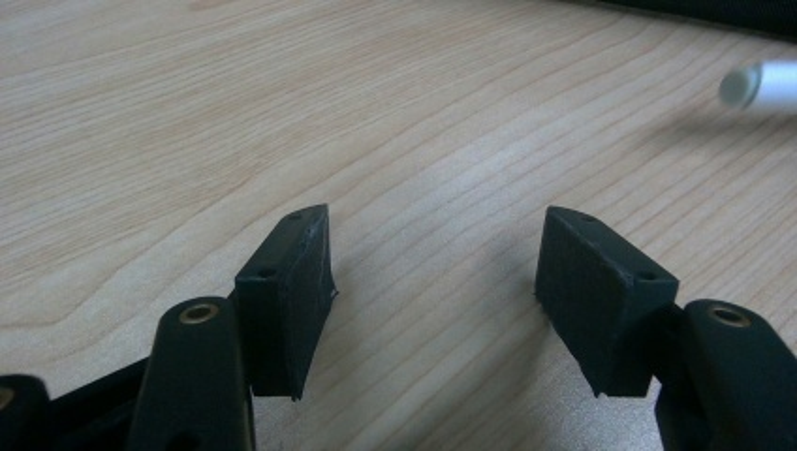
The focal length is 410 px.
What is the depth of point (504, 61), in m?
0.149
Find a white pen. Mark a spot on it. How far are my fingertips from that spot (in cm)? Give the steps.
Where the fingertips would meet: pixel (433, 252), depth ≈ 11.4 cm
White pen: pixel (760, 87), depth ≈ 10.6 cm
Forward = object depth - fingertip depth = 10.6 - 11.4 = -0.8 cm
Right of the fingertips ≈ 8.5 cm
Down from the fingertips ≈ -4.4 cm
Total distance = √(forward² + right² + down²) = √((-0.8)² + 8.5² + (-4.4)²) = 9.6 cm
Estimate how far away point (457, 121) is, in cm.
13.5
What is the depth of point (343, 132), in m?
0.132
